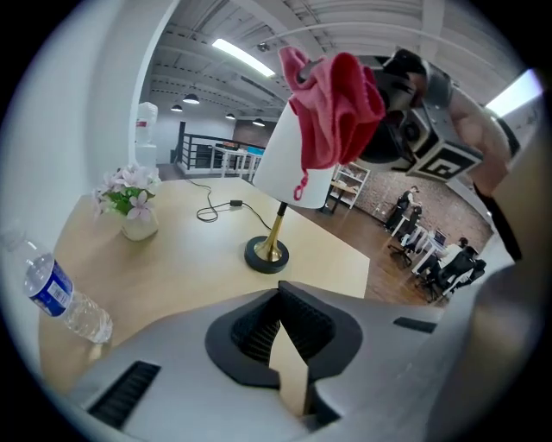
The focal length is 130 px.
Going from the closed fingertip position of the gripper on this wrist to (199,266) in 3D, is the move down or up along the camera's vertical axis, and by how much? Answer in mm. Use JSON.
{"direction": "down", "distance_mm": 65}

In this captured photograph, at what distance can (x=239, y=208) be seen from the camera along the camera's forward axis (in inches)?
22.76

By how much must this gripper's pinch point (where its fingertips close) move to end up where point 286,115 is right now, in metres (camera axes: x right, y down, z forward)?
(0.008, -0.221, 0.068)

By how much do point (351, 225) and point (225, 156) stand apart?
3.413 metres

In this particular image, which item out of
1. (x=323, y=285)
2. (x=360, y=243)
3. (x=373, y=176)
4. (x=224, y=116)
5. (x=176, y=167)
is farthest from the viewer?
(x=224, y=116)

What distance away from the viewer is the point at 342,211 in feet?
12.088

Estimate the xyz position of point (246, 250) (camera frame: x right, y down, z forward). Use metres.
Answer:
(-0.084, 0.090, 0.346)

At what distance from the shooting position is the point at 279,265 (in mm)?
335

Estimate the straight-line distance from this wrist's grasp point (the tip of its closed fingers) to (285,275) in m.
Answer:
0.250

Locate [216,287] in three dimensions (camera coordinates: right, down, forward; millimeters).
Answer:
(-135, 153, 253)

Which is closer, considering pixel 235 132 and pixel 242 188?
pixel 242 188

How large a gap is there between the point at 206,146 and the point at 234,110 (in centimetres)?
337.0

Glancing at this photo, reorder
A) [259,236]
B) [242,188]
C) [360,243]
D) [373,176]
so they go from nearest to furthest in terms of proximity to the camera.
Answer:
1. [259,236]
2. [242,188]
3. [360,243]
4. [373,176]

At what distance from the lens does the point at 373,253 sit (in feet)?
6.862

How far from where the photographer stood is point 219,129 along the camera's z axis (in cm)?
475.3

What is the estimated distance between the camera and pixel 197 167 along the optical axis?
314.6 cm

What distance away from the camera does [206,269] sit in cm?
28.1

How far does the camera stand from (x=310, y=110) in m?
0.094

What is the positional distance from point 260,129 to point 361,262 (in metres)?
6.438

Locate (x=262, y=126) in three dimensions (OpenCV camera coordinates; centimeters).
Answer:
(-64.4, -414.8, 513.6)

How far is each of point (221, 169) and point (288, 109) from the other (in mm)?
3893

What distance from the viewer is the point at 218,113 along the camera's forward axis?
14.362 ft

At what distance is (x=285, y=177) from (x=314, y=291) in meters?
0.163

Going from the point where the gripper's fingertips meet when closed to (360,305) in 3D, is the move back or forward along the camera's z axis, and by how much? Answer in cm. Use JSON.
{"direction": "back", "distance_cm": 5.4}

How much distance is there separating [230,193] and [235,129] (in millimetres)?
6663

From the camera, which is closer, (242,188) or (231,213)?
(231,213)

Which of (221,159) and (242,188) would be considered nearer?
(242,188)
